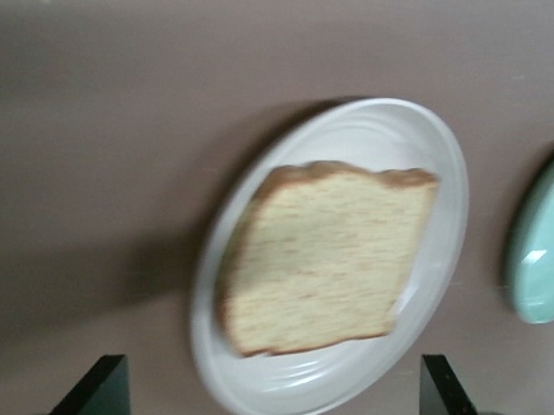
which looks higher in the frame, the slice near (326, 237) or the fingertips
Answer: The slice near (326, 237).
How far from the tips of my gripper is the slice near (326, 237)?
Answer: 11.9 cm.
